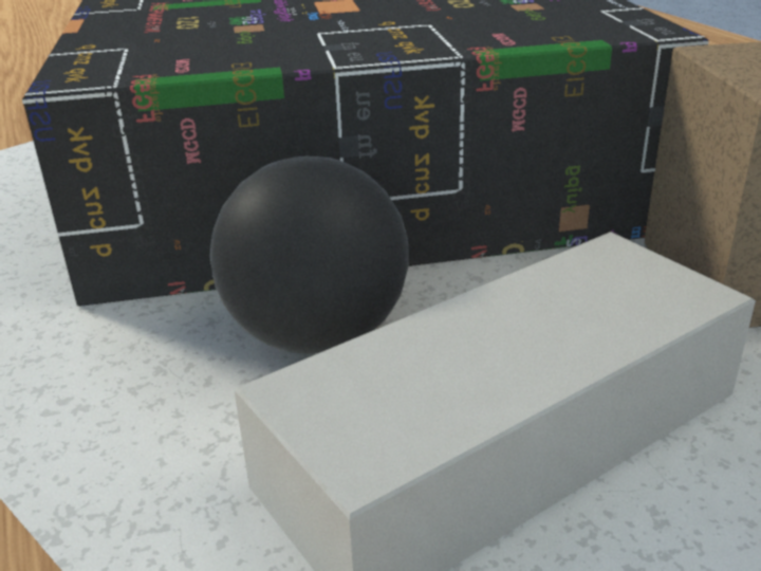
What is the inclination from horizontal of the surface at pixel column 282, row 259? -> 63°
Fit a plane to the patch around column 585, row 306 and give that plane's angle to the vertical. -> 90°
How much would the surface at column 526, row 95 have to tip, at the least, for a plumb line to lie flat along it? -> 0°
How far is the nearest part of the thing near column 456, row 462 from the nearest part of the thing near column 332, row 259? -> 20 mm
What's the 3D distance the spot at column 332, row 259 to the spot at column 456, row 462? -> 82 mm
